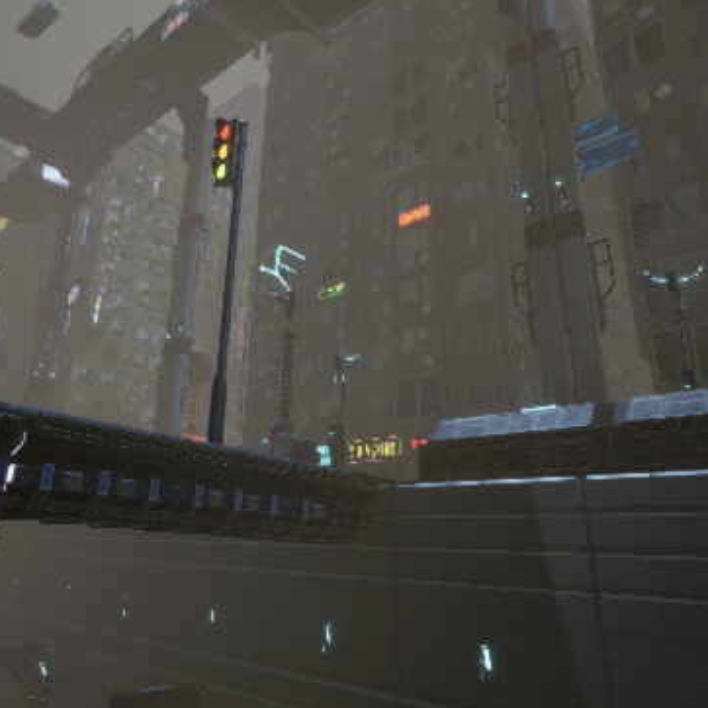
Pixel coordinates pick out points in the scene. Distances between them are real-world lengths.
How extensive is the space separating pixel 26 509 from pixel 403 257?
1043 inches

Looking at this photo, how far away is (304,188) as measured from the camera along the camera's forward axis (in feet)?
151

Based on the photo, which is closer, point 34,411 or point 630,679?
point 34,411

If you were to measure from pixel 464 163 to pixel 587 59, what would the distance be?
51.0 feet

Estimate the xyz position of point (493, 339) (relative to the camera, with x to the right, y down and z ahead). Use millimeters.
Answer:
(7049, -911, 33316)

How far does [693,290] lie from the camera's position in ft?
86.7

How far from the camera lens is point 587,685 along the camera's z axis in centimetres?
1654

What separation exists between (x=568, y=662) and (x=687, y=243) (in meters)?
17.7

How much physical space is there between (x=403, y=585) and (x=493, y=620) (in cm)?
289

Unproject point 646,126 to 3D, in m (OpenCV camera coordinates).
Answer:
(13.01, -10.39, 29.00)

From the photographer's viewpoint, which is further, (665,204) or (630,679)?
(665,204)

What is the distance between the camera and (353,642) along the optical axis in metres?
20.9

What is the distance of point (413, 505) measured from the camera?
20.5 meters

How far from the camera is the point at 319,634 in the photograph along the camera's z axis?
2178cm

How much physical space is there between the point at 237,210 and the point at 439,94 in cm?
2578

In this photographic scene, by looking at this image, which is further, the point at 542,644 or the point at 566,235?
the point at 566,235

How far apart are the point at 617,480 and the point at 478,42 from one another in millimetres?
31425

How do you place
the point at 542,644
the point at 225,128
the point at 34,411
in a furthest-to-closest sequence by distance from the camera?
1. the point at 225,128
2. the point at 542,644
3. the point at 34,411

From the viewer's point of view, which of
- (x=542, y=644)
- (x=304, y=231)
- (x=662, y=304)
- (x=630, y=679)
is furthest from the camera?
(x=304, y=231)

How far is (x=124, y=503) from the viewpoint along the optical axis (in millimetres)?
14475

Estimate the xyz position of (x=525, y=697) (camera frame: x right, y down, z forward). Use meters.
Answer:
(4.27, 8.71, 17.37)

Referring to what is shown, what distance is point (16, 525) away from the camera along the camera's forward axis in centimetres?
3745

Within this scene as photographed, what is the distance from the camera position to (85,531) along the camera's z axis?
106 ft
